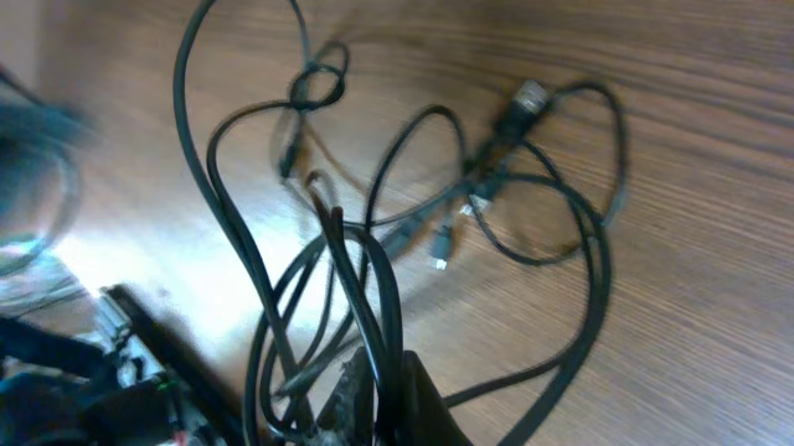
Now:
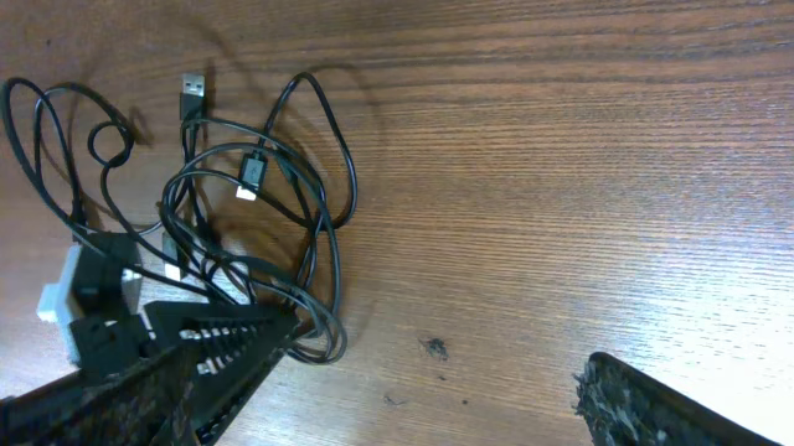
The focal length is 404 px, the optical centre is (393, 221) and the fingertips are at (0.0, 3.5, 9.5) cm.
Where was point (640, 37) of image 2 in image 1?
out of view
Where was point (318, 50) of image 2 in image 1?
[704, 77]
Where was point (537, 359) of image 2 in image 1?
out of view
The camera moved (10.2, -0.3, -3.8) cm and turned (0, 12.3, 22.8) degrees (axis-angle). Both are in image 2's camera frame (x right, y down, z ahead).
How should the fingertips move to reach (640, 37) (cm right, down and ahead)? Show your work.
Match in image 1: out of view, so can't triangulate
Depth by eye ≈ 17.7 cm
Right of the camera ≈ 11.0 cm
Down from the camera ≈ -8.2 cm
Offset = (right, down, depth) - fingertips = (11.0, -8.2, 17.7) - (0.0, 3.5, 9.5) = (11.0, -11.7, 8.2) cm
Is that point where the fingertips would close? no
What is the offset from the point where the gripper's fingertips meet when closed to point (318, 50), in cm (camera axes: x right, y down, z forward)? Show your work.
Match in image 1: (704, 77)
Lens distortion: small
Corrected for the turn = (704, 77) rotated by (0, -12.3, -22.8) degrees = (518, 11)
Parallax in x = 518 - 318 = 200 px
Pixels from centre = 518 - 393 = 125 px
Depth = (focal length · move right - pixels from centre · move ahead) / parallax = (404 · 10.2 - 125 · (-3.8)) / 200 = (4120.8 - (-475)) / 200 = 4595.8 / 200 = 23.0 cm
Right of the camera = (x - centre x) · depth / focal length = (318 - 393) · 23.0 / 404 = -4.3 cm
Down from the camera = (y - centre y) · depth / focal length = (50 - 221) · 23.0 / 404 = -9.7 cm
Offset = (right, down, depth) - fingertips = (-4.3, -9.7, 23.0) - (0.0, 3.5, 9.5) = (-4.3, -13.2, 13.5) cm
Is that point where the fingertips would close? no
